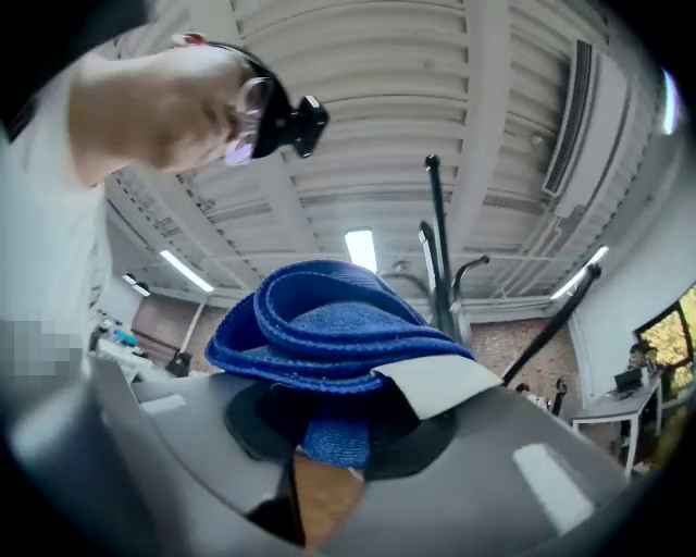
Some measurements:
Depth reading at the surface at [297, 161]? -> 1.20 m
Estimate depth: the surface at [239, 293]. -> 2.94 m
If you measured from the camera, would the surface at [476, 168] or the surface at [244, 283] be closer? -> the surface at [476, 168]
I want to know how far the surface at [244, 283] is from the surface at [480, 305]. -> 3.81 m
Of the surface at [480, 305] and the surface at [359, 153], which one is farther from the camera? -> the surface at [480, 305]
How far away does the surface at [216, 279] sit from the point where this was shot? -> 3.18 m
Say how far the surface at [239, 293] is from the surface at [297, 161]. -> 2.79 m
